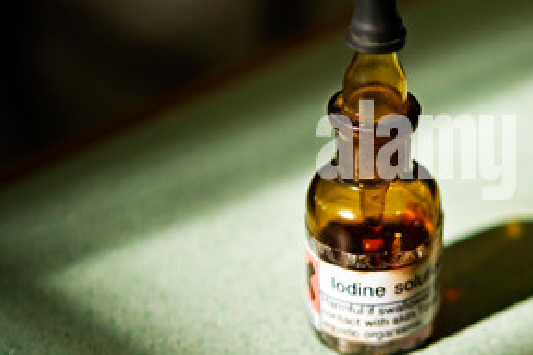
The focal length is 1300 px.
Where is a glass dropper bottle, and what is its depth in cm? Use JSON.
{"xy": [372, 193], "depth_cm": 40.3}
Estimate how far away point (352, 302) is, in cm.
39.9
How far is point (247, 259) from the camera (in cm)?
46.1
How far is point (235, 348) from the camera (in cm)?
42.5
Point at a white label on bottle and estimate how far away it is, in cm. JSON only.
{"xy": [372, 300], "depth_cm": 39.8}
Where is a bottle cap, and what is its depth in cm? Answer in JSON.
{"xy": [374, 8], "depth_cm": 35.8}
